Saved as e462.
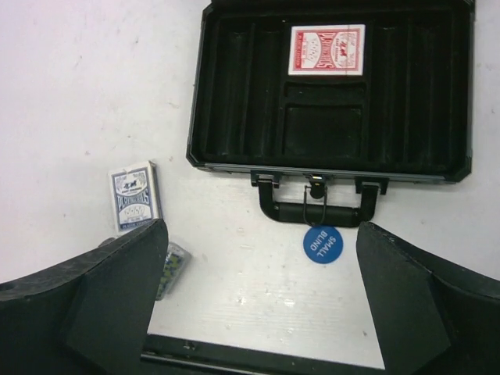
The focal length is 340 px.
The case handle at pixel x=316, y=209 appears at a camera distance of 405 mm.
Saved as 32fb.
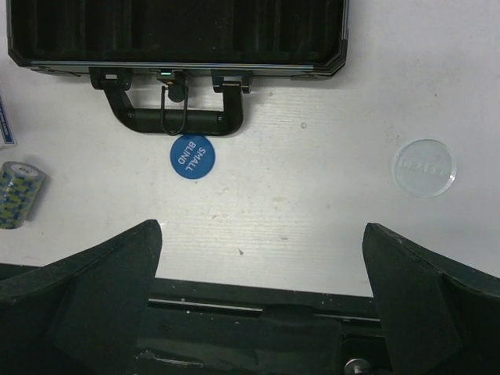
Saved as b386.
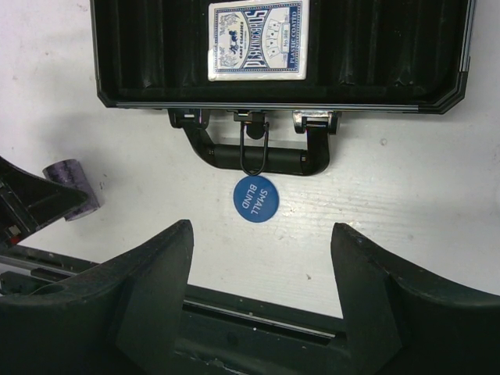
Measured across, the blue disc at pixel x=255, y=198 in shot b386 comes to 49 mm.
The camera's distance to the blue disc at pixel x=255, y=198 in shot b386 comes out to 343 mm.
